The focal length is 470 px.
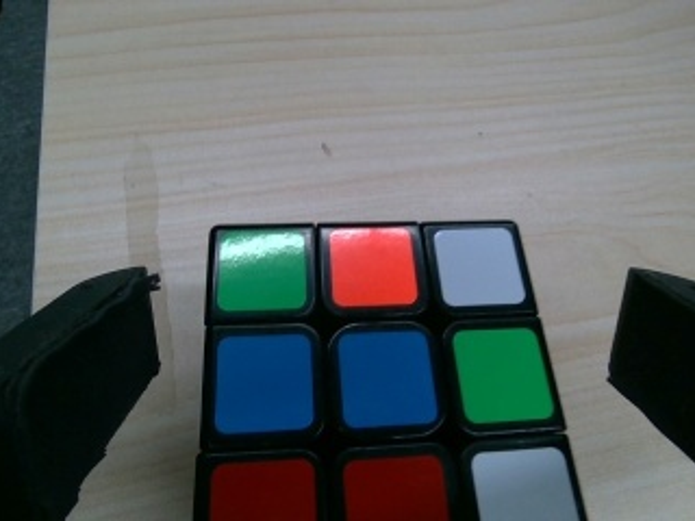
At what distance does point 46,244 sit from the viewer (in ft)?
0.459

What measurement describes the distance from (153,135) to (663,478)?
18.4 cm

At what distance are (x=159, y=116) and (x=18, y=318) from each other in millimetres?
749

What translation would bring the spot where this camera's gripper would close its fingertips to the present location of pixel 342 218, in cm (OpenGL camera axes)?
(-1.0, 2.1, -3.7)

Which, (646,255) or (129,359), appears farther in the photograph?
(646,255)

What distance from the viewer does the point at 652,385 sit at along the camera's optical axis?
0.271 feet

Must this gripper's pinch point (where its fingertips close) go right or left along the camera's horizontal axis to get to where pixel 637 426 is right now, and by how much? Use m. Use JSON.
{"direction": "right", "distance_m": 0.072}

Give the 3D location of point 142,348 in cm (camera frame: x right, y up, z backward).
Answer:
(-3.7, -1.6, -8.4)

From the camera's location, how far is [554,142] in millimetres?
172

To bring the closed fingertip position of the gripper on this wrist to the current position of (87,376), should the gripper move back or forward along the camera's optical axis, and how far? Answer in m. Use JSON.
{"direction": "back", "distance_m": 0.046}

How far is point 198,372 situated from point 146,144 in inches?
3.14

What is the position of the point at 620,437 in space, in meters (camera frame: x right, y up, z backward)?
(0.075, -0.049, -0.129)

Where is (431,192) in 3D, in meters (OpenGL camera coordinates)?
(0.028, 0.023, -0.158)

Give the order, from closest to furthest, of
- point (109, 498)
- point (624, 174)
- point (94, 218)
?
point (109, 498) → point (94, 218) → point (624, 174)

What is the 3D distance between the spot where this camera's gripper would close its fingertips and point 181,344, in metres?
0.059

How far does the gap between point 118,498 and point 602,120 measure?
0.199 meters

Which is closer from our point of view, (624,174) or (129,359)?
(129,359)

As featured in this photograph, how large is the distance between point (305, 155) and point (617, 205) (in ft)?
0.357

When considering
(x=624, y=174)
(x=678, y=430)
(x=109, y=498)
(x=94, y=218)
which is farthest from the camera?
(x=624, y=174)

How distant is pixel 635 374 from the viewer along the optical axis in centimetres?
8.6

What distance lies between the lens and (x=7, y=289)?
75.4 centimetres

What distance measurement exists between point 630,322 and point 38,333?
9.8 centimetres

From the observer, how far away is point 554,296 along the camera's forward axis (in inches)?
5.74

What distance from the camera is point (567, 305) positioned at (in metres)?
0.145

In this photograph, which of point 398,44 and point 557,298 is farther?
point 398,44

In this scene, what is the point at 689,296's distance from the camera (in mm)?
76

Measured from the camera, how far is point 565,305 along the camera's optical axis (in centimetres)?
14.5
